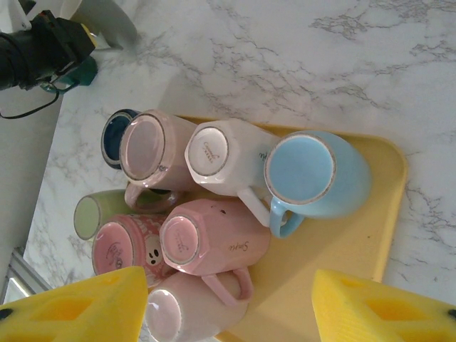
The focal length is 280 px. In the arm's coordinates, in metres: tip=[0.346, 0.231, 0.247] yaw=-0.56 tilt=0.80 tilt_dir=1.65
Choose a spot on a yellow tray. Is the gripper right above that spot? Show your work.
Yellow tray: at (342, 243)
Spot straight below the gripper: (347, 243)
Gap right in the picture ≈ -0.005 m
Gap up in the picture ≈ 0.000 m
Picture right, in the arm's axes = (cos(yaw), sin(yaw)) = (cos(-0.56), sin(-0.56)) = (0.847, -0.531)
Picture up, in the arm's axes = (-sin(yaw), cos(yaw)) = (0.531, 0.847)
Move = gap right × picture right + gap up × picture up = -0.005 × (0.847, -0.531) + 0.000 × (0.531, 0.847) = (-0.004, 0.003) m
Target = tip + move = (0.346, 0.231) + (-0.004, 0.003) = (0.342, 0.234) m
Length of the move = √((-0.004)² + 0.003²) = 0.005 m
Lined up (within 0.02 m)? 0.005 < 0.02, so yes
